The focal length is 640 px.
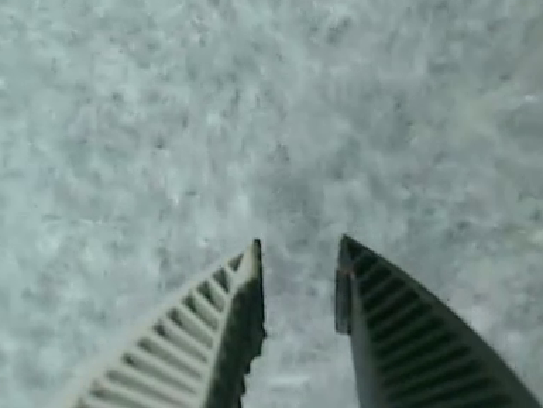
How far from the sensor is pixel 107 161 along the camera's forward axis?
12.9cm

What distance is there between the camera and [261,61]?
0.401 ft

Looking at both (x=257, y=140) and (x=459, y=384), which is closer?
(x=459, y=384)

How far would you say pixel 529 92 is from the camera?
0.395ft

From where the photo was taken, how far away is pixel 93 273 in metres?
0.135

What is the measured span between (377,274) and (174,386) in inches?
1.64

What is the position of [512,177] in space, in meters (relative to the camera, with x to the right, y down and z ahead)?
(0.049, -0.005, 0.125)

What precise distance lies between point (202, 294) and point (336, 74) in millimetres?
48

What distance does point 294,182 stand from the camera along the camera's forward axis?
12.8cm

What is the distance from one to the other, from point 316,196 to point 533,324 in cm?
5.4

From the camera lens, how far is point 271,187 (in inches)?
5.05

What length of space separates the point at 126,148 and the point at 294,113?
34mm

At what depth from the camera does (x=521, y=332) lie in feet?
0.435

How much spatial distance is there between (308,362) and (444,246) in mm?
38

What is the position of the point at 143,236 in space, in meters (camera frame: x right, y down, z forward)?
(-0.026, 0.007, 0.133)

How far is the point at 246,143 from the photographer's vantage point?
0.415 ft

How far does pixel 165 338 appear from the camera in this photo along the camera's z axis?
0.332 ft

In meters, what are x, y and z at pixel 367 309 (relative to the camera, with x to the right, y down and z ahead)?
(0.016, 0.018, 0.108)

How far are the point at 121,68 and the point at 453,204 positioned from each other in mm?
71

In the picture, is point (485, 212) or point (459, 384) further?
point (485, 212)
